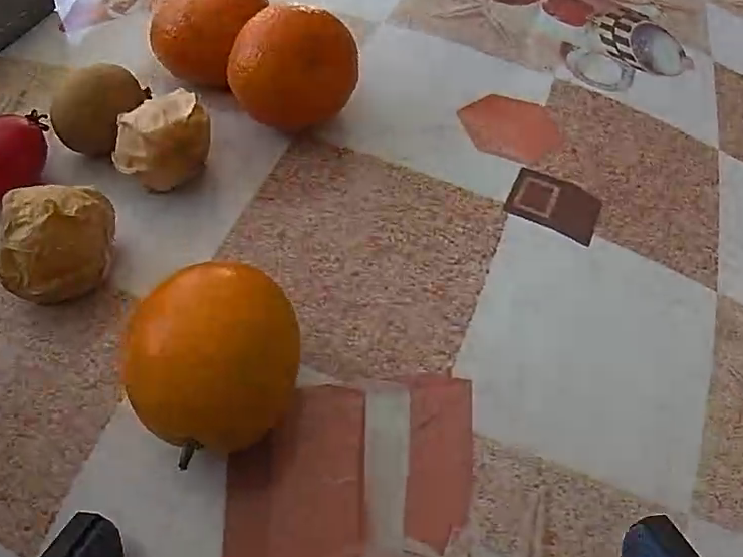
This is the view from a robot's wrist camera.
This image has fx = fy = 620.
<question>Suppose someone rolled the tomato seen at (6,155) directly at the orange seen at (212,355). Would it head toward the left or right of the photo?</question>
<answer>right</answer>
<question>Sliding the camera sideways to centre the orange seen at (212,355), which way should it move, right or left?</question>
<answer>left</answer>
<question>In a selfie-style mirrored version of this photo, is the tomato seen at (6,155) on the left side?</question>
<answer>no</answer>
